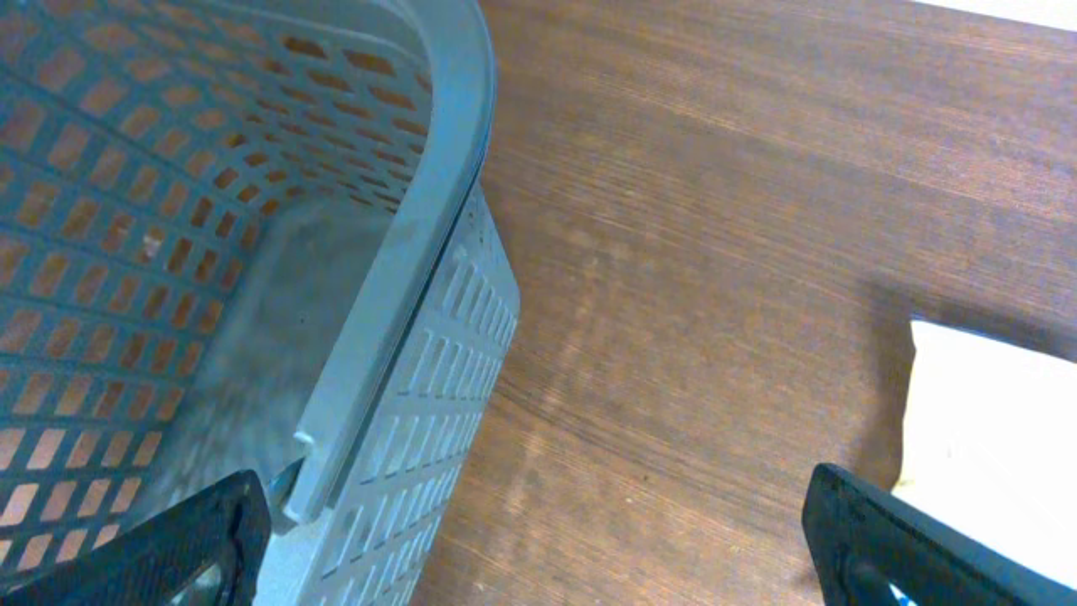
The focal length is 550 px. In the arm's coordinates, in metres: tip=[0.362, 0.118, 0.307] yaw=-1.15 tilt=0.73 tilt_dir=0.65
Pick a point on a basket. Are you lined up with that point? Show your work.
Basket: at (259, 295)
Going straight down, the gripper lands at: (621, 456)
Offset right in the image ≈ -0.285 m
Offset up in the image ≈ 0.122 m
Image right, in the arm's axes = (cos(yaw), sin(yaw)) = (cos(-1.15), sin(-1.15)) = (0.408, -0.913)
Image up, in the arm's axes = (-sin(yaw), cos(yaw)) = (0.913, 0.408)
Move = offset right · image right + offset up · image up = -0.285 · (0.408, -0.913) + 0.122 · (0.913, 0.408) = (-0.005, 0.310) m
New position = tip + move = (0.362, 0.118) + (-0.005, 0.310) = (0.357, 0.428) m
Length of the move = √((-0.005)² + 0.310²) = 0.310 m
Lined up (within 0.02 m)? 0.310 ≥ 0.02, so no
